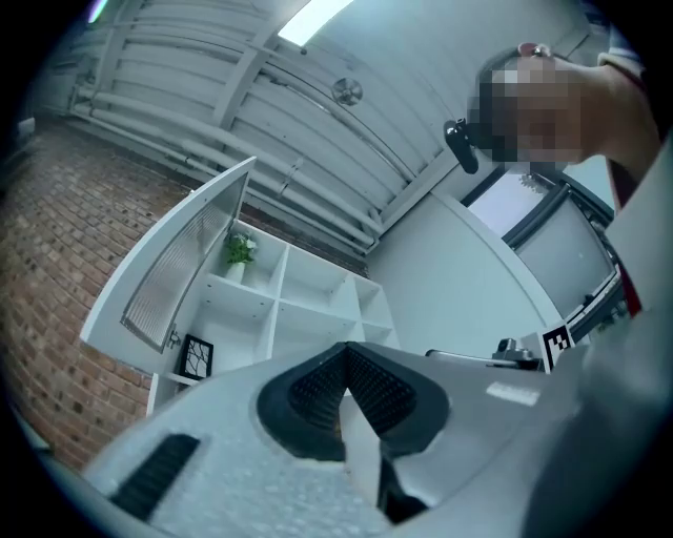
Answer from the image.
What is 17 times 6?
17 times 6 is 102.

depth from camera for the surface at <294, 267>
Give it in centimetres. Just the number.
87.9

What's the length of the vector from the potted plant at <240, 251> to the surface at <253, 180> (centimetres)? Just the number.
71.5

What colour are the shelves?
White

Of the potted plant at <240, 251> and the surface at <334, 189>, which sits deeper in the scene?
surface at <334, 189>

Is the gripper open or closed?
It looks closed

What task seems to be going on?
Possibly opening or closing a cabinet

